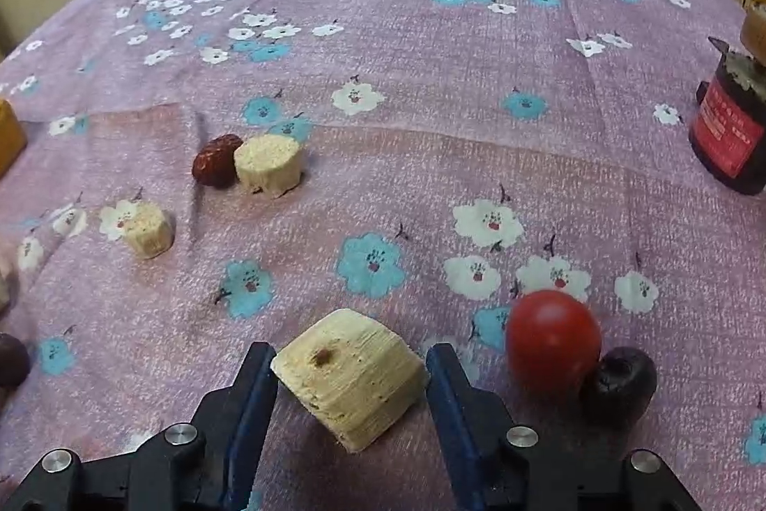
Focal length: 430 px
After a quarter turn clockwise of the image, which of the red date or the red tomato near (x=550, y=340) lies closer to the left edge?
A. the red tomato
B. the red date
A

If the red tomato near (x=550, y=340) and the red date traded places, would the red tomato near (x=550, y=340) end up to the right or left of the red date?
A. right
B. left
B

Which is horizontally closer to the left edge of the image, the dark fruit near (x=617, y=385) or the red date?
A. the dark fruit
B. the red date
B

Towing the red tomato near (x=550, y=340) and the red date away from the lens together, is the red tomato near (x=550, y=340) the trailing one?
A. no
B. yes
B

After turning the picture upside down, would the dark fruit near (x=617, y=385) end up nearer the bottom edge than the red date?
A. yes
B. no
B

